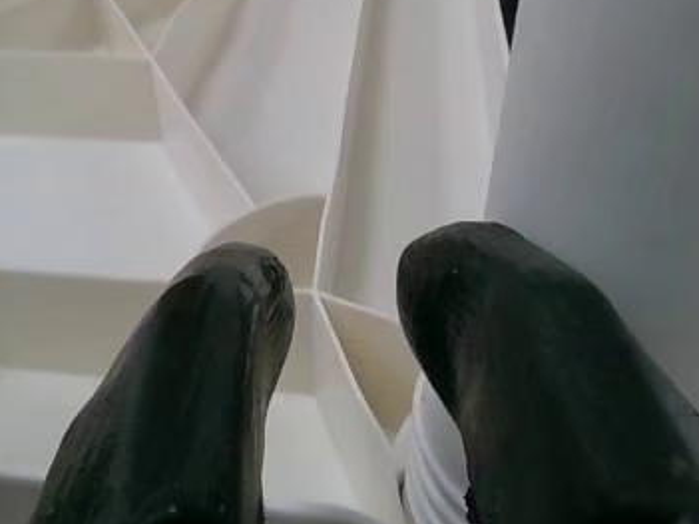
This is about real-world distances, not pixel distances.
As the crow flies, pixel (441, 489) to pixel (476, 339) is 3.3cm.
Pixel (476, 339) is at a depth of 8.1cm.
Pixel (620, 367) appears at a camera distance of 6.9cm.
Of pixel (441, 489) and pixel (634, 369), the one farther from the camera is pixel (441, 489).
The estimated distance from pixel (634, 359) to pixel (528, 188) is 2.7cm.
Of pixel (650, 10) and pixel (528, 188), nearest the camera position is pixel (650, 10).
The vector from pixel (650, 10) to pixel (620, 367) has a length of 3.1cm.
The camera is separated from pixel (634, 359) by 7.0cm.
